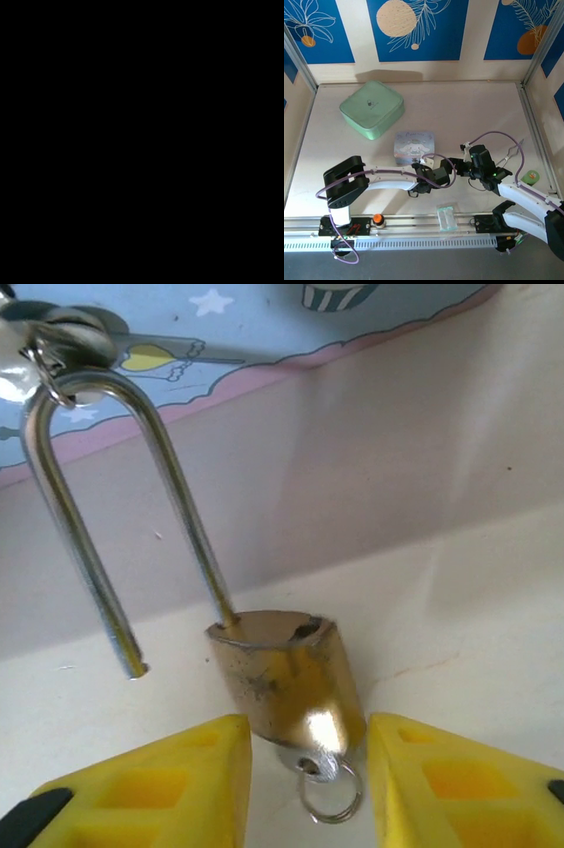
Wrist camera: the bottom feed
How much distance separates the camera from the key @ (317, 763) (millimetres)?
about 99 millimeters
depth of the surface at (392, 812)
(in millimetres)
about 69 millimeters
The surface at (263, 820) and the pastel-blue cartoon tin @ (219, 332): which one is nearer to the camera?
the pastel-blue cartoon tin @ (219, 332)
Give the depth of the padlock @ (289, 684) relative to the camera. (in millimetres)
about 90 millimeters
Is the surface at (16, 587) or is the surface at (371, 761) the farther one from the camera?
the surface at (16, 587)
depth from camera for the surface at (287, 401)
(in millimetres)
about 109 millimeters
